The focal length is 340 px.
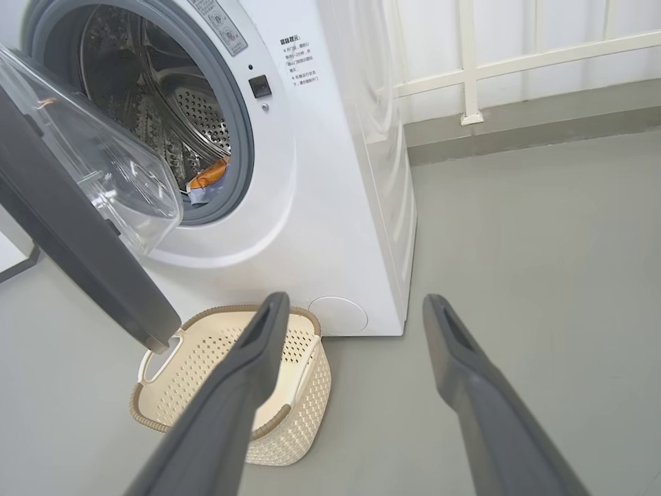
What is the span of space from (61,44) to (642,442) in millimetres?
852

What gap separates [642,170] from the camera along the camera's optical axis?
747 mm

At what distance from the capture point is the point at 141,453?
56.9 centimetres

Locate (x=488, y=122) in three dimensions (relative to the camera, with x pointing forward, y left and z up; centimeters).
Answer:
(103.2, -49.8, 39.4)

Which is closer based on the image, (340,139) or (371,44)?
(340,139)

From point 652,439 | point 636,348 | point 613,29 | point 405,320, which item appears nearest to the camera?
point 652,439

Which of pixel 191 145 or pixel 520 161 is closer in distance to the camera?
pixel 191 145

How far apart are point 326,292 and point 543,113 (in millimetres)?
912

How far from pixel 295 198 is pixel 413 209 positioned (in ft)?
1.36

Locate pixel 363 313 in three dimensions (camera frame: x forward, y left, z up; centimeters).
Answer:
(56.6, -5.6, -11.1)

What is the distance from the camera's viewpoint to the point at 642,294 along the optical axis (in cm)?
50.8

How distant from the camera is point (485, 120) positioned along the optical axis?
3.429 feet

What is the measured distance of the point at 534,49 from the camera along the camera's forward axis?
94.8 cm

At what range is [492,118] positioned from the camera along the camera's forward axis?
3.436ft

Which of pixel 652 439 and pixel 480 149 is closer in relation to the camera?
pixel 652 439

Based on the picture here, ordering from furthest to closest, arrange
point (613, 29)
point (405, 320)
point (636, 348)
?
point (613, 29) > point (405, 320) > point (636, 348)

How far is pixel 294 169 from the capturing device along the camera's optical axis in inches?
17.17

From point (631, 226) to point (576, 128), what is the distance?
0.43m

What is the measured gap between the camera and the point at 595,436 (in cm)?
38.2

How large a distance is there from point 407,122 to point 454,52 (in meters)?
0.25

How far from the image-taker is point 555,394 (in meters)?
0.44

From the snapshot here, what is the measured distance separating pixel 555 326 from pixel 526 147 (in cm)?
68.0

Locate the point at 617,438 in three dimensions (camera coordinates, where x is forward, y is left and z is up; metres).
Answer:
(0.373, -0.341, -0.226)
